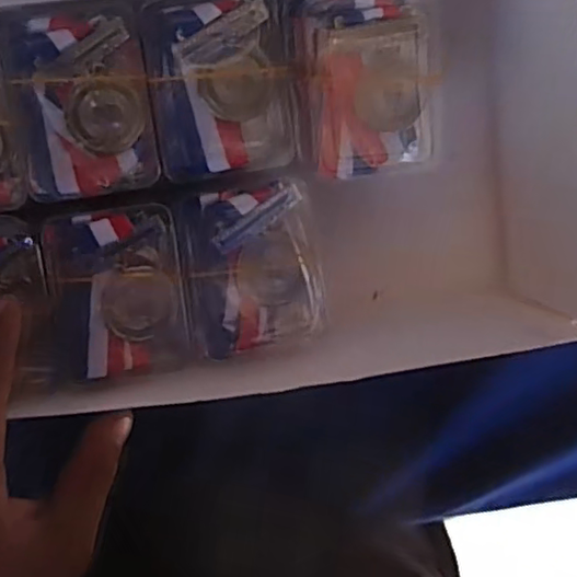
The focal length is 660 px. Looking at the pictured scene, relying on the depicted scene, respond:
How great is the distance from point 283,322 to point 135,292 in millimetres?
68

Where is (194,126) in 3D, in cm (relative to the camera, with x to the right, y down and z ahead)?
(-4.0, -6.9, 27.2)

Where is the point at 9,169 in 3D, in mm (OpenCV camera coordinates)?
(-120, -51, 268)

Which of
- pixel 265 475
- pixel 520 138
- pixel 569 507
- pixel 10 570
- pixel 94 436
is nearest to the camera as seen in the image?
pixel 10 570

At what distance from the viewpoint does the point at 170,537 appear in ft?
1.347

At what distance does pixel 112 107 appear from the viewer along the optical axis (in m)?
0.267

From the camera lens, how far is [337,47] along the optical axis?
0.899 feet

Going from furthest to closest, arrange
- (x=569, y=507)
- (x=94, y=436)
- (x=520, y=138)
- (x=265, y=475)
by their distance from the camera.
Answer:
(x=569, y=507) > (x=265, y=475) > (x=520, y=138) > (x=94, y=436)

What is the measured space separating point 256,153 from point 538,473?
0.278 metres

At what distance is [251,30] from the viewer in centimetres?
26.8

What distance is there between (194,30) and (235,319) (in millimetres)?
127

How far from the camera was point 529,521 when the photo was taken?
1.794 metres

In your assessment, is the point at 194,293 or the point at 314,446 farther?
the point at 314,446

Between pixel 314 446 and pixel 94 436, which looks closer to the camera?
pixel 94 436

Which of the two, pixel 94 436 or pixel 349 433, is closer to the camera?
pixel 94 436

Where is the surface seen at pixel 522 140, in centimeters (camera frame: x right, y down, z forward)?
(11.9, -7.8, 35.5)

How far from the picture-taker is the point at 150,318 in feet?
0.972

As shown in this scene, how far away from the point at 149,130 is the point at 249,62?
0.169 feet

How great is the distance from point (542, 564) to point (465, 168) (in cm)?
165.4

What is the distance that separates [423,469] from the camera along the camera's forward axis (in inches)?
17.31

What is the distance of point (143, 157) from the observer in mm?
275

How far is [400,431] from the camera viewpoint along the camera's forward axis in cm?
44.3

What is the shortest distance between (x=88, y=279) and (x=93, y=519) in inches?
3.94
